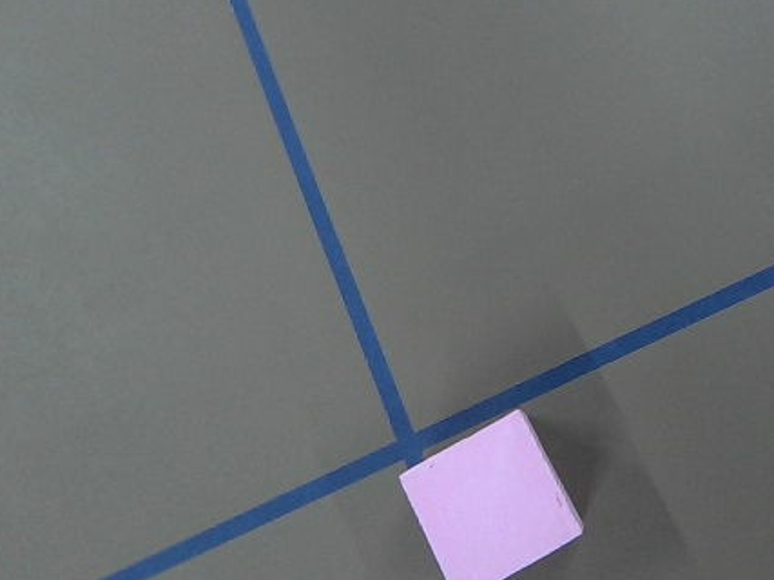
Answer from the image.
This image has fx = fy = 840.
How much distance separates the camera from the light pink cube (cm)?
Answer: 37.6
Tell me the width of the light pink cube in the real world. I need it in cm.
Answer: 6.4
